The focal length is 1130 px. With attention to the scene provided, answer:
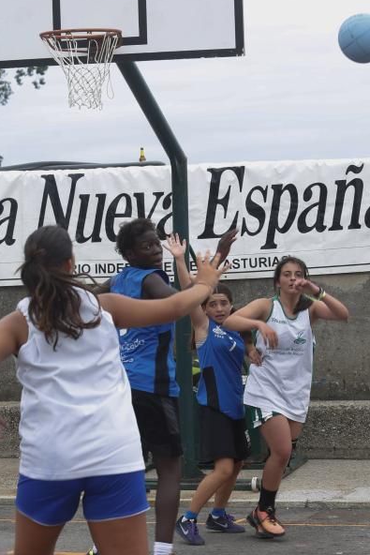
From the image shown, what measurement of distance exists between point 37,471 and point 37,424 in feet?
0.56

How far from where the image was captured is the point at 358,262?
35.7 feet

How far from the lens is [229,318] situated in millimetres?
7104

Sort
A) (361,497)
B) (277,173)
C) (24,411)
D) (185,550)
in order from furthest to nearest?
(277,173), (361,497), (185,550), (24,411)

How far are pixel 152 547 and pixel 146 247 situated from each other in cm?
222

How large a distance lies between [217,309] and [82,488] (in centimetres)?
365

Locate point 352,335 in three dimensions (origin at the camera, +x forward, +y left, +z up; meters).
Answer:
(10.85, -1.61, -0.55)

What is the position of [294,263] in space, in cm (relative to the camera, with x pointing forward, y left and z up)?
(736, -71, 9)

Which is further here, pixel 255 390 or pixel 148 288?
pixel 255 390

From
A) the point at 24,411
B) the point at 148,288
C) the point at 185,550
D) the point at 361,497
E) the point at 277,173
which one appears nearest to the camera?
the point at 24,411

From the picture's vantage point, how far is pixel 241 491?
901cm

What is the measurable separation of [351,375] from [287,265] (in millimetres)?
3735

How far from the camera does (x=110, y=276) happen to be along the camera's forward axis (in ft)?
37.1

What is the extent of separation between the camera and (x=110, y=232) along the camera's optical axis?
37.1ft

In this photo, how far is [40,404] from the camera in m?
4.15

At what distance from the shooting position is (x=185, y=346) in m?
9.13

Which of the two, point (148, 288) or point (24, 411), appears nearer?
point (24, 411)

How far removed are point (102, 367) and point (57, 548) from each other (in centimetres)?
343

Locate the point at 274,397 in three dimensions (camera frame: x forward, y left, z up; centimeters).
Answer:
(731, -58, -78)

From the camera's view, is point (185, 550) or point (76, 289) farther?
point (185, 550)

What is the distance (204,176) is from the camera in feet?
36.7

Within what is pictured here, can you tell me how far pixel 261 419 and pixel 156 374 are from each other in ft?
4.35

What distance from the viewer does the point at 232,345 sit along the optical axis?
768cm
